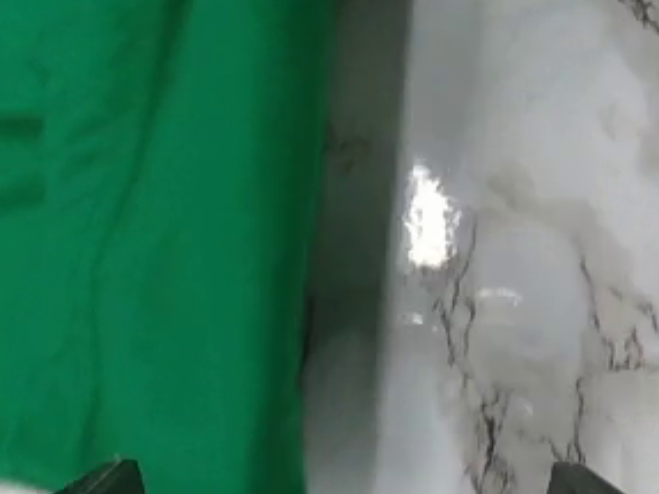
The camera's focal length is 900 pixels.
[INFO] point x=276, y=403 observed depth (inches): 7
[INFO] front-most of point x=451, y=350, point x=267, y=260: point x=267, y=260
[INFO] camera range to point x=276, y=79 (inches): 7
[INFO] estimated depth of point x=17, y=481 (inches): 9
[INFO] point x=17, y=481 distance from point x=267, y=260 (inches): 4
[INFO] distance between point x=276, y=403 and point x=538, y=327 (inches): 3
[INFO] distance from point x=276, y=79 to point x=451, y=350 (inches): 3
